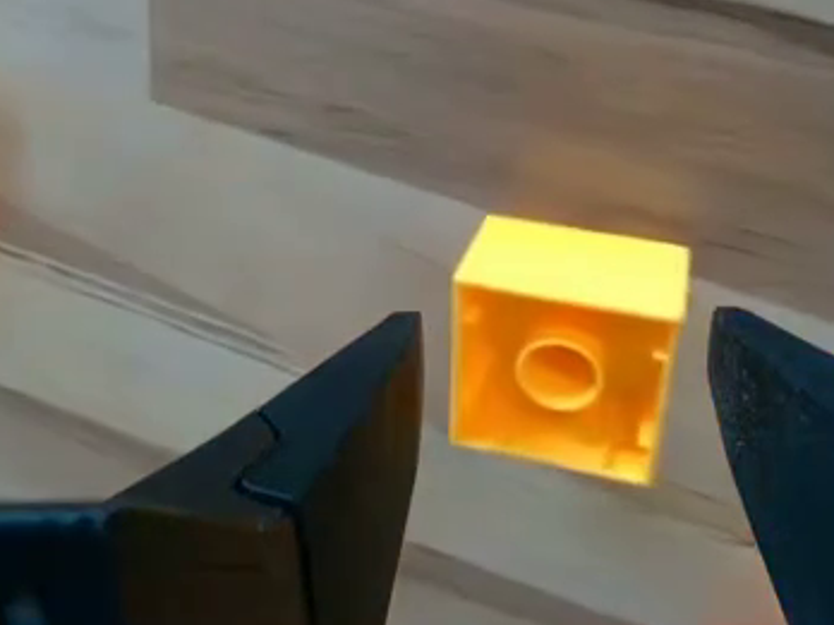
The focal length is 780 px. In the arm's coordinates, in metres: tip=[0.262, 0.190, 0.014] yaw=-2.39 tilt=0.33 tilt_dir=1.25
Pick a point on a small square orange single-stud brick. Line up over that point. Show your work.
Small square orange single-stud brick: pixel (569, 293)
Going straight down, the gripper lands at: (579, 338)
Offset right in the image: about -0.002 m
Offset up in the image: about 0.006 m
Image right, in the arm's axes = (cos(yaw), sin(yaw)) = (cos(-2.39), sin(-2.39)) = (-0.731, -0.683)
Image up, in the arm's axes = (-sin(yaw), cos(yaw)) = (0.683, -0.731)
Move = offset right * image right + offset up * image up = -0.002 * (-0.731, -0.683) + 0.006 * (0.683, -0.731) = (0.006, -0.003) m
Goal = tip + move = (0.262, 0.190) + (0.006, -0.003) = (0.268, 0.187) m
Length of the move = sqrt(0.006^2 + (-0.003)^2) = 0.007 m
Lined up before the move (within 0.02 m)? 0.007 < 0.02, so yes
